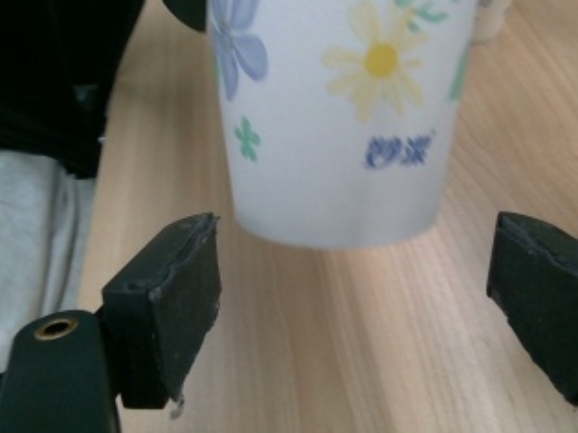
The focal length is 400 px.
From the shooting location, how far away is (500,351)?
6.91 inches

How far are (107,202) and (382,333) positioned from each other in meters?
0.197

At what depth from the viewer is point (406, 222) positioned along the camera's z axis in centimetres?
9.5

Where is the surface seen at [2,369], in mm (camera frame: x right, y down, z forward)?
(-129, 69, 191)

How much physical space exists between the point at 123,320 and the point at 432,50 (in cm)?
7.7

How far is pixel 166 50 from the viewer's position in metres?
0.369

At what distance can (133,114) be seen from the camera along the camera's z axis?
1.063 ft

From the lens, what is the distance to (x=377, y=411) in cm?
17.3

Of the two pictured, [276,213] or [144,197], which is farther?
[144,197]

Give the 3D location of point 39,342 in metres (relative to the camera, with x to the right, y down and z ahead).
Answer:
(-0.038, 0.019, 0.064)

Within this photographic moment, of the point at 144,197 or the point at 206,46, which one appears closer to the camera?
the point at 144,197

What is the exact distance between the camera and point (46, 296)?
0.747 ft

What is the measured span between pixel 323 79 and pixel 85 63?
0.369 meters

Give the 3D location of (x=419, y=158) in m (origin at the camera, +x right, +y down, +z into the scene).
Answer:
(0.030, -0.013, 0.088)

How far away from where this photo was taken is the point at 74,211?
0.286 meters

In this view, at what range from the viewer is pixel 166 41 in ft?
1.236

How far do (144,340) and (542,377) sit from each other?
17.5 centimetres

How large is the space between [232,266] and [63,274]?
0.101 meters

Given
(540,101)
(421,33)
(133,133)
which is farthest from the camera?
(133,133)

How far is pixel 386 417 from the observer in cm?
17.1

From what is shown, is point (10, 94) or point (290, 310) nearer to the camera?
point (290, 310)

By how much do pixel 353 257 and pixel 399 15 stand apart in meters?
0.155

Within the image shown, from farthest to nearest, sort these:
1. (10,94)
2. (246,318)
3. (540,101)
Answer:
(10,94)
(540,101)
(246,318)
